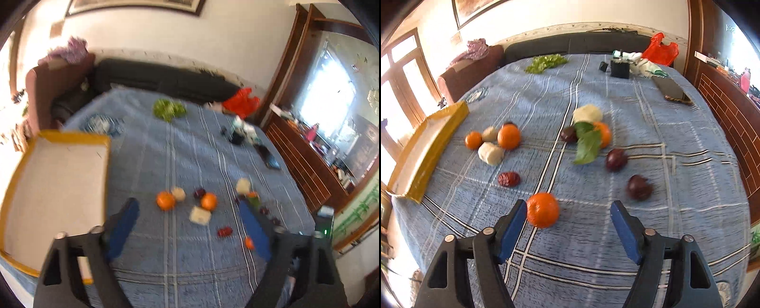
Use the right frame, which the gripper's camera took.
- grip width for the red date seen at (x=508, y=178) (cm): 2
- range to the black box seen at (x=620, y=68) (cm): 31
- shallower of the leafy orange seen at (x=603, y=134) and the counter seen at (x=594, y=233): counter
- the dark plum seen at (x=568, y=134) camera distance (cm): 19
